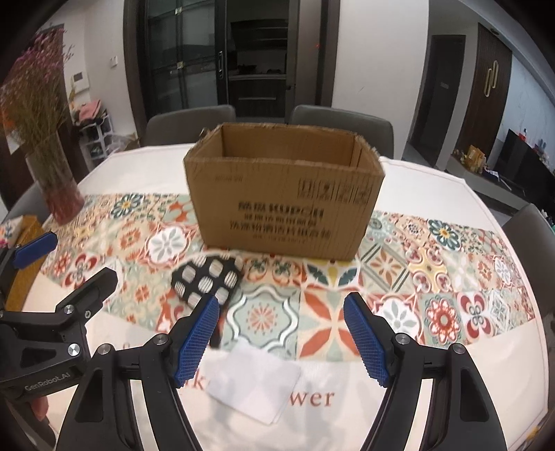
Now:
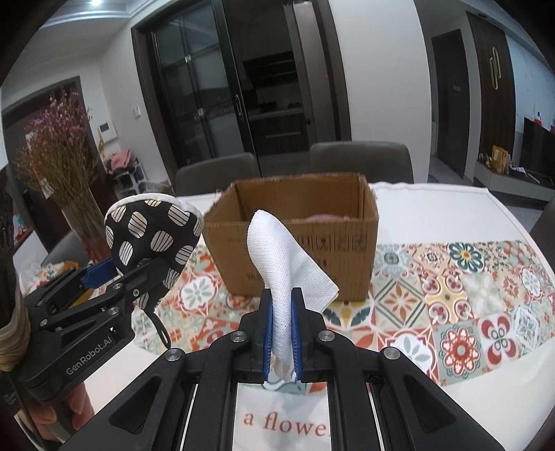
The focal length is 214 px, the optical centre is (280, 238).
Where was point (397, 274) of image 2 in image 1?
[381, 240]
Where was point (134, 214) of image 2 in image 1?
moved
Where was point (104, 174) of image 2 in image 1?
[71, 125]
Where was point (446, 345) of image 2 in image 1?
[430, 314]
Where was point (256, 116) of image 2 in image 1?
[233, 77]
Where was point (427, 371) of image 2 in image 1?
[415, 337]
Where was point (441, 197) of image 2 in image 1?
[420, 177]
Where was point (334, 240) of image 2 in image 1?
[338, 189]
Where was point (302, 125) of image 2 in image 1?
[279, 92]
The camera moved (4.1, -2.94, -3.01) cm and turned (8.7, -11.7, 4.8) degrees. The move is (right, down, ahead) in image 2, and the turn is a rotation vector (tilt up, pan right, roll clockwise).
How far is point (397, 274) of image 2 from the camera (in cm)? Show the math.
Same point in image 1: (381, 240)
Lens distortion: too large to triangulate
Estimated depth ≈ 33.4 cm
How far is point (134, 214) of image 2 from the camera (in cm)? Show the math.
Same point in image 1: it moved, so can't triangulate
Estimated depth ≈ 12.4 cm
